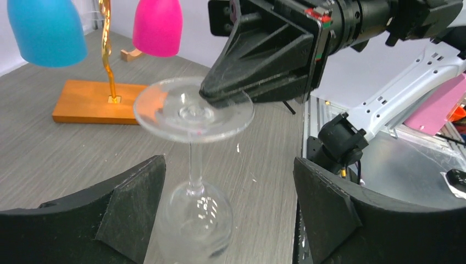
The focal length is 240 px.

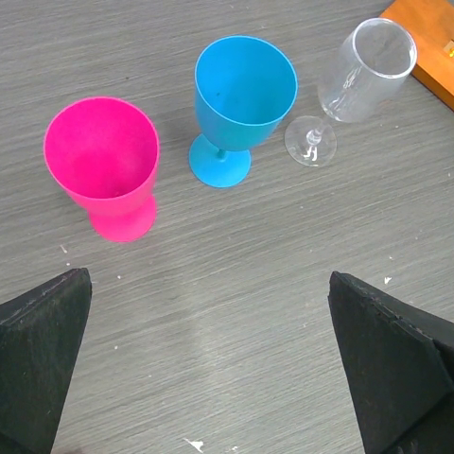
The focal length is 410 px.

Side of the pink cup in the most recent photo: left.
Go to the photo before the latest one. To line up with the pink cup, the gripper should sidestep left.
